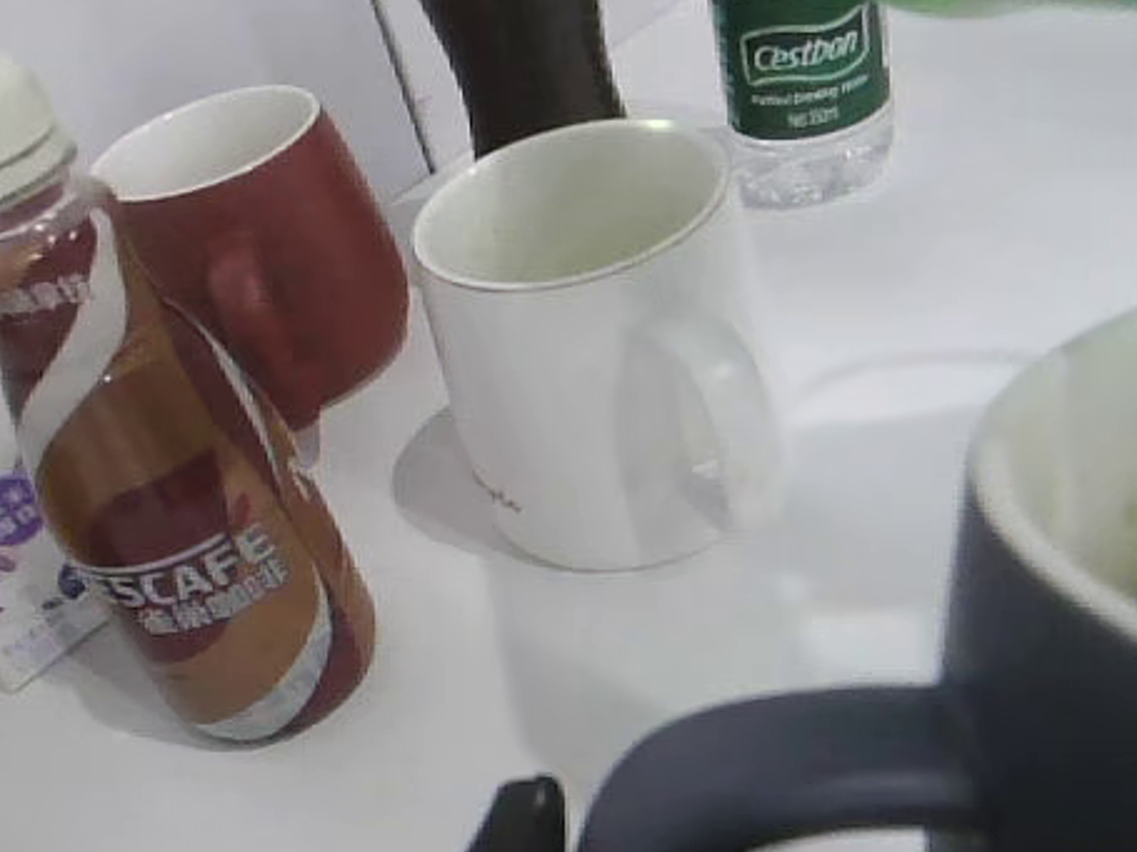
1. I'm about to grab the white mug. How wide is it?
A: 2 inches
B: 3 inches
B
2. So how far away from us is the white mug in this picture?
A: 23 inches
B: 11 inches
B
3. Could you tell me how long the white mug is in the real world?
A: 1 inch
B: 2 inches
C: 5 inches
C
